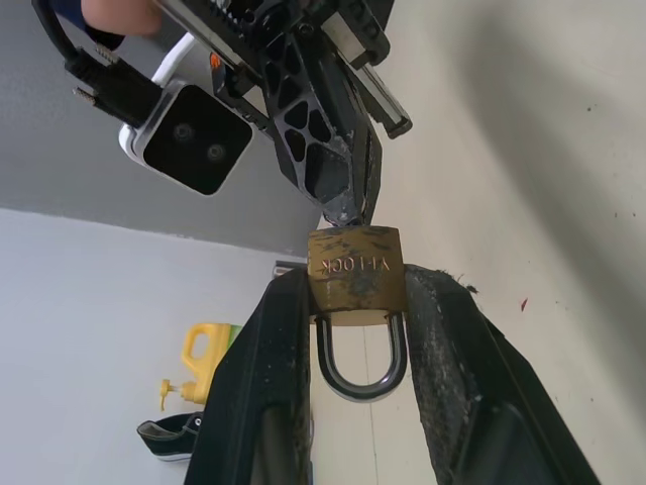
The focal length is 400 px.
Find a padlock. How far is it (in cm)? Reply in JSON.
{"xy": [355, 262], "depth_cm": 9.6}
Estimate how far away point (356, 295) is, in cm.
9.2
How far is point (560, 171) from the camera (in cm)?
17.8
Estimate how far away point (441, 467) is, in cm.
7.0
